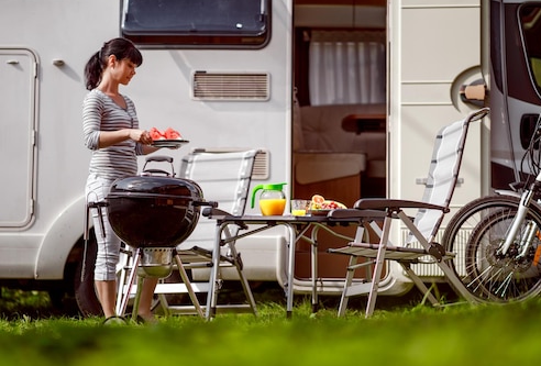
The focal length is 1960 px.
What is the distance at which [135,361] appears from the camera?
6.99 feet

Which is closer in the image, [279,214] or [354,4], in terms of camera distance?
[279,214]

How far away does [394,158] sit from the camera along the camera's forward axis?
10.9m

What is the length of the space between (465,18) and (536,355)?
8.78 meters

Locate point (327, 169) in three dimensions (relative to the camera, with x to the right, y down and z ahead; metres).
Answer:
(0.39, -0.09, 13.44)

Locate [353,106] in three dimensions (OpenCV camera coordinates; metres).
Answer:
(0.68, -0.63, 16.17)

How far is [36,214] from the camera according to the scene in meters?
10.9

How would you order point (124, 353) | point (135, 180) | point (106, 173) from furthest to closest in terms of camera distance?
1. point (106, 173)
2. point (135, 180)
3. point (124, 353)

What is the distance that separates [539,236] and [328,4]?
6238 mm

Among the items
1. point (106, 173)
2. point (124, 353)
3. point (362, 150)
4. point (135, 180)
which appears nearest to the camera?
point (124, 353)

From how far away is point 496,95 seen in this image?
36.0 feet

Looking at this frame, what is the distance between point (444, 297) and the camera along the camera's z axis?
10.2 meters

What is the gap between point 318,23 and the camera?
16148mm

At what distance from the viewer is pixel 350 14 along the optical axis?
16009mm

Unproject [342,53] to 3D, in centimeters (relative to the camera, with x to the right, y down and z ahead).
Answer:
(60, -109, 1646)

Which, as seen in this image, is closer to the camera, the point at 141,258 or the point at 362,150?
the point at 141,258

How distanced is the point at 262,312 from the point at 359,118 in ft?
18.1

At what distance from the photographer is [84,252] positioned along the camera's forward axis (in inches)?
415

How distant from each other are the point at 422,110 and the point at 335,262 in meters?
1.88

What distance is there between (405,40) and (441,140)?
76cm

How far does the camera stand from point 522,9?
1122 centimetres

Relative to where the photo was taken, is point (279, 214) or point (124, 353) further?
point (279, 214)

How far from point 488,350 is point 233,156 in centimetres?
838
